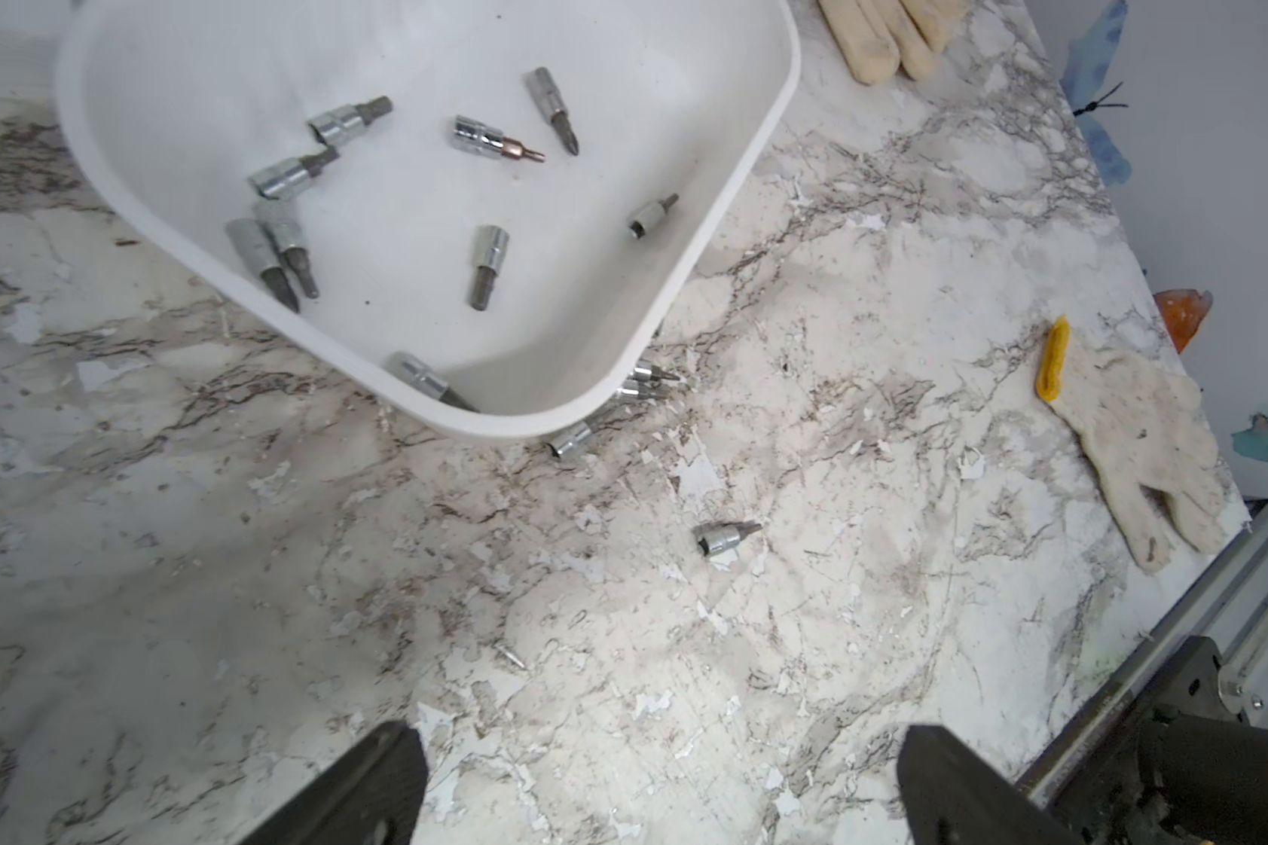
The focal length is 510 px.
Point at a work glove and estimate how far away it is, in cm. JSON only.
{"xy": [1133, 440], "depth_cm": 37.0}
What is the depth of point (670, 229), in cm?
25.8
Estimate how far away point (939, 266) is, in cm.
33.6
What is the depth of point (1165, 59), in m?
0.423
